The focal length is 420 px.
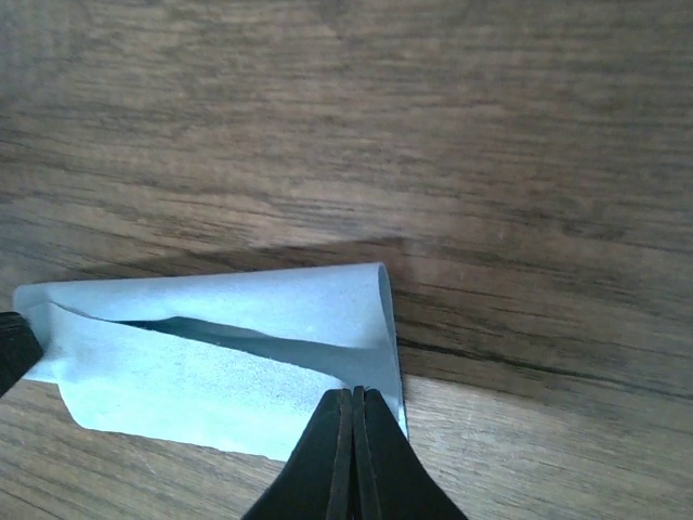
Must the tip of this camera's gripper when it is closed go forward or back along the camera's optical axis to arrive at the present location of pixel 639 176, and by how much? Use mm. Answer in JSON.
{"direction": "back", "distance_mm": 17}

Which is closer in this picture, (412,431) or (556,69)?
(556,69)

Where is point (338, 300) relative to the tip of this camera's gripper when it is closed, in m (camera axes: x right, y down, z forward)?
(-0.003, -0.025, 0.008)

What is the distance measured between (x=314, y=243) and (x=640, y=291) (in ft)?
0.23

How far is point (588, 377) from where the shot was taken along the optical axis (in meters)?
0.09

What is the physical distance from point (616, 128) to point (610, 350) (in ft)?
0.15

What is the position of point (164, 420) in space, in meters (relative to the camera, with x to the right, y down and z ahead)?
(-0.060, 0.054, 0.140)

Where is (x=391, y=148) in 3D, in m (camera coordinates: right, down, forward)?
(0.010, -0.024, 0.093)

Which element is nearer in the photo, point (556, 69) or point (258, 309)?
point (556, 69)

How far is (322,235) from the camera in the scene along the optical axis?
10.4 cm

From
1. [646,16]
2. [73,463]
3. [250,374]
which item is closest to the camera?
[646,16]

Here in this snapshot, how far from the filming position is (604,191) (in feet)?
0.26

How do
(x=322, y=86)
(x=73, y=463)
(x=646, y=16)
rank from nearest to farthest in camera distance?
(x=646, y=16)
(x=322, y=86)
(x=73, y=463)

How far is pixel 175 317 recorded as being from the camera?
0.12m

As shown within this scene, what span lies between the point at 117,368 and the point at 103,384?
1.2 cm

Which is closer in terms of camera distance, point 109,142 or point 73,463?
point 109,142

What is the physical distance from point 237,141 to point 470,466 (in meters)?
0.10

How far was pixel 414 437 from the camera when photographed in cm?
11.1

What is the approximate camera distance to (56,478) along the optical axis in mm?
181

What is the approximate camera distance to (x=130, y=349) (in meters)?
0.13

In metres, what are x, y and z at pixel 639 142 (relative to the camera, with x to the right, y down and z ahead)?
(0.054, -0.021, 0.076)

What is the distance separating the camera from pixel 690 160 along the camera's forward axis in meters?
0.07

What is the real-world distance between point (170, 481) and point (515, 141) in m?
0.16

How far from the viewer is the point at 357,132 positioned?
9.4 cm

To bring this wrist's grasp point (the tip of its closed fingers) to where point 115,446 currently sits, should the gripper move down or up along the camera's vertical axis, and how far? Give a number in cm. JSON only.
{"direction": "down", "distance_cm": 3.7}

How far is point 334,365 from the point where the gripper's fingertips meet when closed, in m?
0.02

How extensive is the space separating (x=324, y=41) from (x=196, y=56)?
3.4cm
